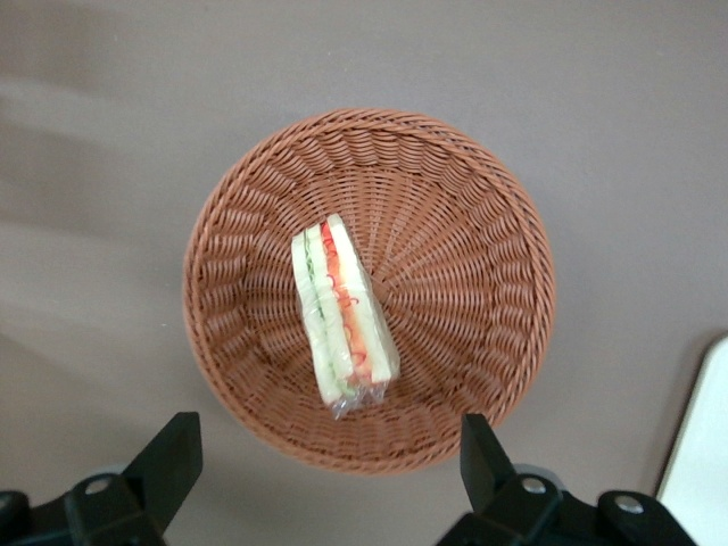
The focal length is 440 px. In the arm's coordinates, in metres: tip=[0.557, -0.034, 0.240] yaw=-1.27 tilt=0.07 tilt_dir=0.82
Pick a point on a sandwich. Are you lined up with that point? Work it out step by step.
Sandwich: at (340, 315)
Going straight down, the gripper lands at: (354, 337)
Gap right in the picture ~ -0.010 m
Gap up in the picture ~ 0.012 m
Picture right, in the arm's axes = (cos(yaw), sin(yaw)) = (cos(-1.27), sin(-1.27)) = (0.296, -0.955)
Picture up, in the arm's axes = (-sin(yaw), cos(yaw)) = (0.955, 0.296)
Move = gap right * picture right + gap up * picture up = -0.010 * (0.296, -0.955) + 0.012 * (0.955, 0.296) = (0.009, 0.013) m
Goal = tip + move = (0.557, -0.034) + (0.009, 0.013) = (0.566, -0.021) m
Length of the move = sqrt(0.009**2 + 0.013**2) = 0.016 m
Lined up (within 0.02 m)? 0.016 < 0.02, so yes
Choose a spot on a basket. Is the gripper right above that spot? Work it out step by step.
Basket: at (478, 286)
Going straight down, the gripper lands at: (354, 337)
Gap right in the picture ~ 0.103 m
Gap up in the picture ~ 0.020 m
Picture right, in the arm's axes = (cos(yaw), sin(yaw)) = (cos(-1.27), sin(-1.27)) = (0.296, -0.955)
Picture up, in the arm's axes = (-sin(yaw), cos(yaw)) = (0.955, 0.296)
Move = gap right * picture right + gap up * picture up = 0.103 * (0.296, -0.955) + 0.020 * (0.955, 0.296) = (0.050, -0.092) m
Goal = tip + move = (0.557, -0.034) + (0.050, -0.092) = (0.607, -0.126) m
Length of the move = sqrt(0.050**2 + (-0.092)**2) = 0.105 m
Lined up (within 0.02 m)? 0.105 >= 0.02, so no
